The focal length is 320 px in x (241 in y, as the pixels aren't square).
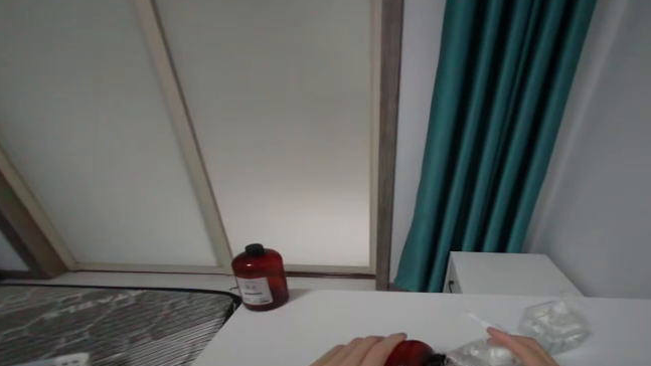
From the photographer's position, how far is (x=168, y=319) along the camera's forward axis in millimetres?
842

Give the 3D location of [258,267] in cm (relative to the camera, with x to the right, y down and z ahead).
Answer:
(-10.5, 18.2, 53.6)

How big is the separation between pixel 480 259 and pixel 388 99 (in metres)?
0.845

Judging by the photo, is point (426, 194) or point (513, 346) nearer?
point (513, 346)

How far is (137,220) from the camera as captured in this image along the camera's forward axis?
190.9 cm

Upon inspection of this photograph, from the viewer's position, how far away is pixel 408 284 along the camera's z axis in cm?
141.5

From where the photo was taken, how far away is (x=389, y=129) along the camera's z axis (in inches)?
48.19

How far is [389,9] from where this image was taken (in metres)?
1.056

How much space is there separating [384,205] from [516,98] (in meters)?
0.737

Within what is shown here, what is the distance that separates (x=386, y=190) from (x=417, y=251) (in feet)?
1.248

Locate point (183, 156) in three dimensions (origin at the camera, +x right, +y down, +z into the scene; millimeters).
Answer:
(-585, -138, 1623)

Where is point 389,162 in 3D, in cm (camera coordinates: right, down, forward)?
(25.0, -11.2, 126.1)

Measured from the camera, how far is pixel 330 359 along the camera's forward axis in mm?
306

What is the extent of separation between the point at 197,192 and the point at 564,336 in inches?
66.65

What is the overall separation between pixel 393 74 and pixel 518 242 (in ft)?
3.244

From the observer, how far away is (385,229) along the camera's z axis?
55.53 inches

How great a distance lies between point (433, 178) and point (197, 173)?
1100 mm

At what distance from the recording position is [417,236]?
1272 millimetres

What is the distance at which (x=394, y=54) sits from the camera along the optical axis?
3.604ft
